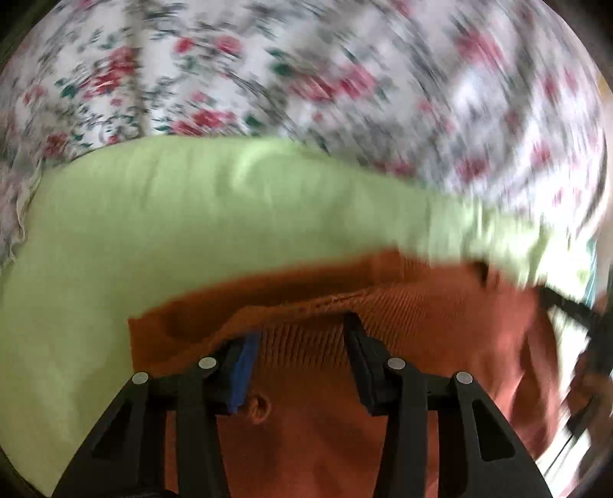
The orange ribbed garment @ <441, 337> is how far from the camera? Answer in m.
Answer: 0.141 m, roughly.
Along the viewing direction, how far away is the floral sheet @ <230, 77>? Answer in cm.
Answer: I'd estimate 11.2 cm.
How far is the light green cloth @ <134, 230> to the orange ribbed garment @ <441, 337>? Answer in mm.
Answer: Roughly 225 mm in a straight line.
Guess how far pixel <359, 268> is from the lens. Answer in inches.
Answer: About 6.0 in from the camera.
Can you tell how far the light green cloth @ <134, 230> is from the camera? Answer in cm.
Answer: It's roughly 13.0 cm from the lens.
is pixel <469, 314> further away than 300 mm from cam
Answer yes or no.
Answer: no
